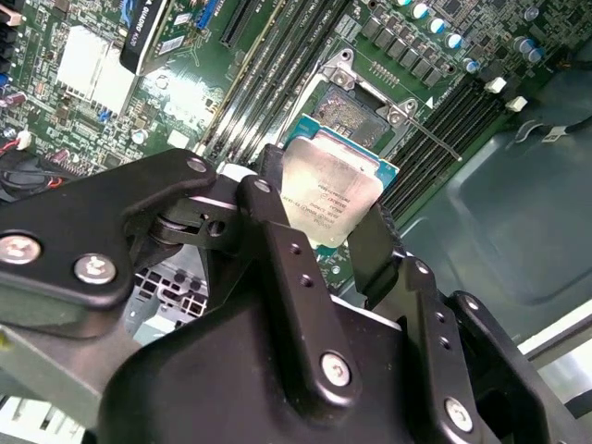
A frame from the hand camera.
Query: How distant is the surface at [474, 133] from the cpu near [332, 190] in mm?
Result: 159
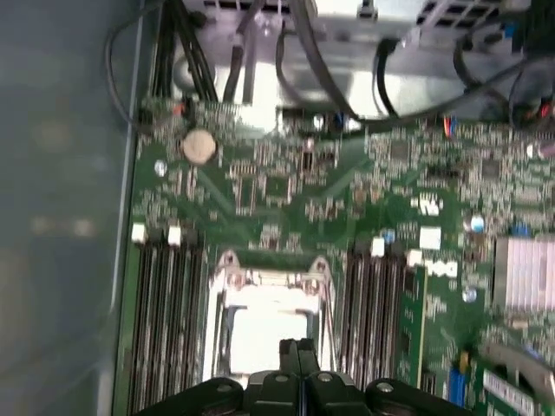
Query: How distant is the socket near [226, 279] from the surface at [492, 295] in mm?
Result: 165
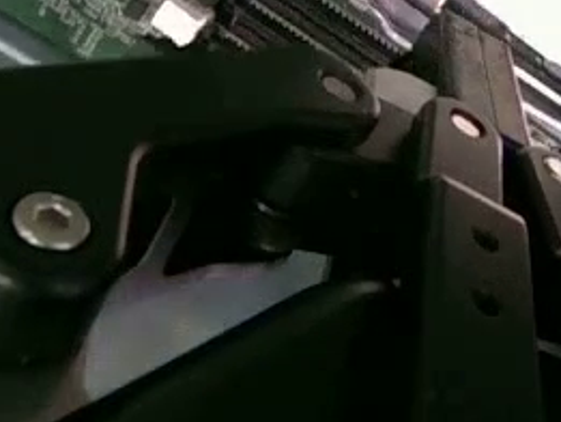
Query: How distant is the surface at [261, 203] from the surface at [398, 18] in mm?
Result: 77
